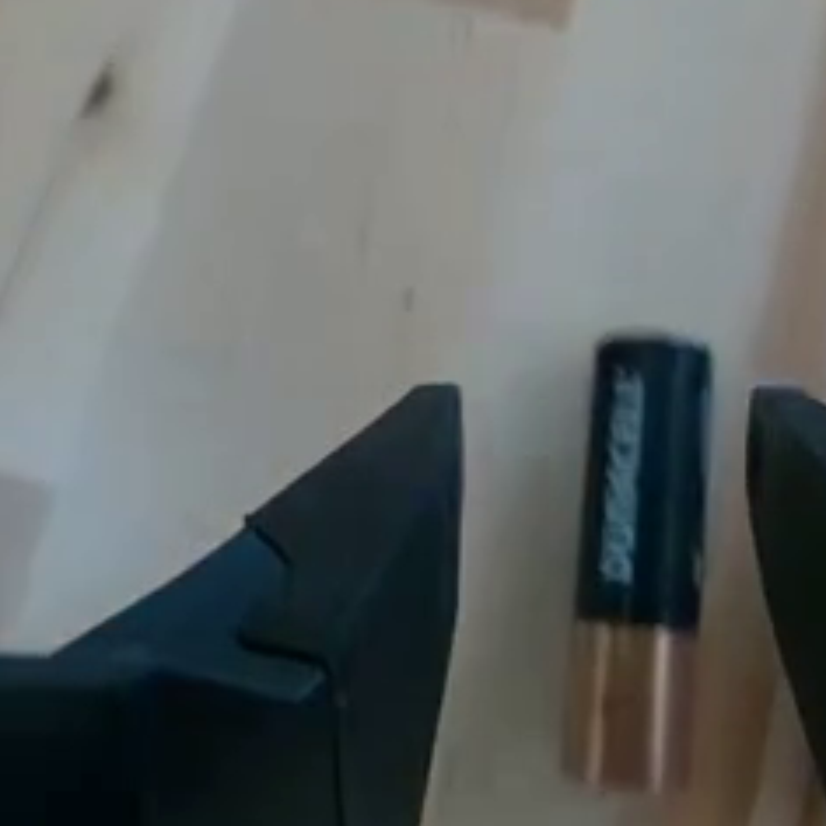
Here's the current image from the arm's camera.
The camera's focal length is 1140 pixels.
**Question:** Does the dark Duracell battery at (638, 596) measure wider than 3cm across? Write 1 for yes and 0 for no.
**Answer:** 0

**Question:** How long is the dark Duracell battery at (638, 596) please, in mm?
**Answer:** 48mm

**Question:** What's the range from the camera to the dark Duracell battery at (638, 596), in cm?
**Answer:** 12.0cm

